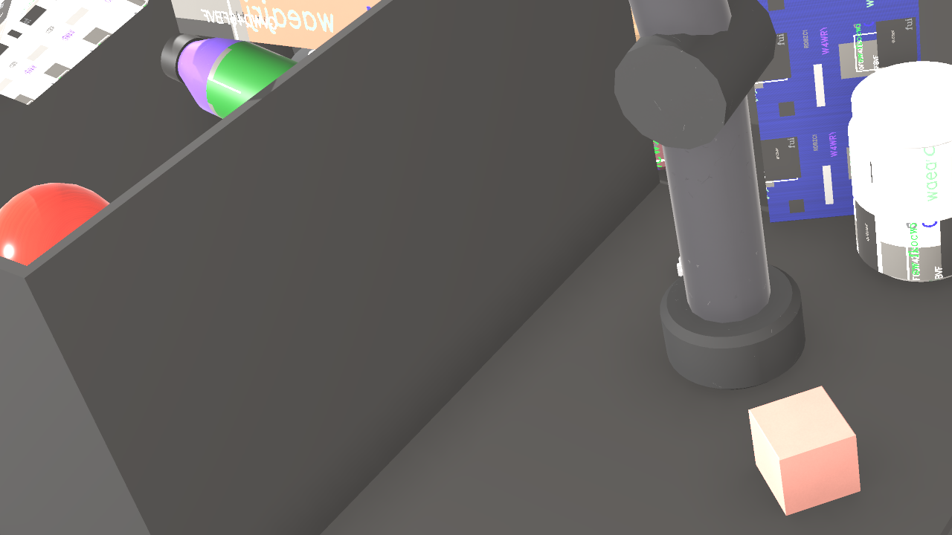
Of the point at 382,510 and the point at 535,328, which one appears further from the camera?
the point at 535,328

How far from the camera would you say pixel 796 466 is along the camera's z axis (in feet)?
2.17

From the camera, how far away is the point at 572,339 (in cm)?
80.9

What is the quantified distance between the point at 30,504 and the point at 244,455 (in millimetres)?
123

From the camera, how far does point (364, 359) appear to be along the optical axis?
72.7 cm

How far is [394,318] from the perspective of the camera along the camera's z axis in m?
0.74

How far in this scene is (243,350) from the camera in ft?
2.16

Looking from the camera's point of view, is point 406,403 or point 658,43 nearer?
point 658,43

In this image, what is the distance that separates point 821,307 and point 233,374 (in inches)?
12.57

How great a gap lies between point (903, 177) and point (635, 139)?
0.600 feet

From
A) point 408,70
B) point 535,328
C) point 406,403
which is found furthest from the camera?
point 535,328

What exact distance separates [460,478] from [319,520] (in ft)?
0.24

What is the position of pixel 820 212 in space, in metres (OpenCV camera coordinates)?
(0.196, -0.032, 0.846)

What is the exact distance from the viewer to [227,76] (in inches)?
33.76

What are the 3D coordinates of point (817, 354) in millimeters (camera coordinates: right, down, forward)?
(174, 45, 759)

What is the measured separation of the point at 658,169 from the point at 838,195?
0.13m

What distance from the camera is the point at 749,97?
38.13 inches

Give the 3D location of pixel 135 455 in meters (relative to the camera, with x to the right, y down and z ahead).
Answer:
(-0.143, 0.079, 0.623)

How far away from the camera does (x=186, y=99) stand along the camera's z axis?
0.99m

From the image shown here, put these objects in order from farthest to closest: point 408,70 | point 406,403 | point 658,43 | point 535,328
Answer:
point 535,328 > point 406,403 > point 408,70 > point 658,43

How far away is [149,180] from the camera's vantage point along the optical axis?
59.8 centimetres

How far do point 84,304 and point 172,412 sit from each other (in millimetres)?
73

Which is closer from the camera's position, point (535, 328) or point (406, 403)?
point (406, 403)
